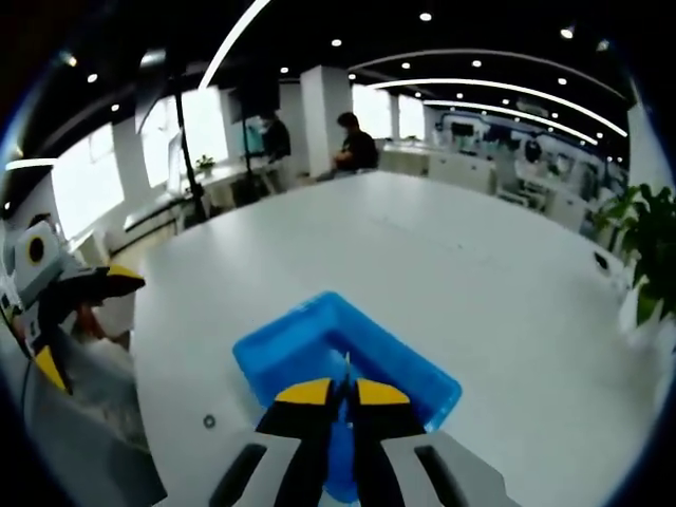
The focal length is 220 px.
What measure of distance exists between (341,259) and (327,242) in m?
0.071

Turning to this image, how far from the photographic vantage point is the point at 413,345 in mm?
237

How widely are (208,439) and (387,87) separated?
239.56 inches

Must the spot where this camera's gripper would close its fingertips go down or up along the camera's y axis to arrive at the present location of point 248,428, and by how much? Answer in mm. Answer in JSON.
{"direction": "down", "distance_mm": 90}

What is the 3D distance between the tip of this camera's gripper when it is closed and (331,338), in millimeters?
125

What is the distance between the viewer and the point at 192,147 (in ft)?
9.110

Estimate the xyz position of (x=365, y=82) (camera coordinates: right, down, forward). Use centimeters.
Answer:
(55.1, -408.6, 358.5)

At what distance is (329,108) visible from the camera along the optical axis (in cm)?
289.6

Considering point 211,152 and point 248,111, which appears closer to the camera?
point 248,111

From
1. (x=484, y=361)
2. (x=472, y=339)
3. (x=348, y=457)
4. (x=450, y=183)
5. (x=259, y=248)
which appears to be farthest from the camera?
(x=450, y=183)

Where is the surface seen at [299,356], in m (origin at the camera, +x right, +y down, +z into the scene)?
(-0.046, 0.096, 0.231)

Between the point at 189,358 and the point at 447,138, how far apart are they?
5.768 metres

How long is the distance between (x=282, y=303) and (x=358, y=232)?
9.79 inches

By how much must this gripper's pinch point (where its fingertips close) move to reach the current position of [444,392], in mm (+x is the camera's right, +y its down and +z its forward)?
(78, 36, 20)

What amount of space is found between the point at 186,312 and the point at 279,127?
2.220 m

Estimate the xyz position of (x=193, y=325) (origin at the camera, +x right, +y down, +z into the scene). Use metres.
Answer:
(-0.219, 0.084, 0.274)

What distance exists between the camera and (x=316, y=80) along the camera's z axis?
262.6 centimetres

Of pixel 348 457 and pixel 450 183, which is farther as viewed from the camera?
pixel 450 183

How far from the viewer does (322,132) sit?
312.2cm

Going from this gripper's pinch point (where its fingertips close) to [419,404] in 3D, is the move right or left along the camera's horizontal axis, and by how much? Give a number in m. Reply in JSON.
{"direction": "right", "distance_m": 0.069}

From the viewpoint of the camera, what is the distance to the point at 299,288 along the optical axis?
0.336 metres

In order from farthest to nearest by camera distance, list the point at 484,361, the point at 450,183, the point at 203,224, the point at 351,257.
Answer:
1. the point at 450,183
2. the point at 203,224
3. the point at 351,257
4. the point at 484,361

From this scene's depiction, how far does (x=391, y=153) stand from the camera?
2.858 metres

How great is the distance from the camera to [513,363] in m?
0.188

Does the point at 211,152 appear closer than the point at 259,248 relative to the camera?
No

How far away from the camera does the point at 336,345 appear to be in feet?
0.788

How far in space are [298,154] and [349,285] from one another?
4318 mm
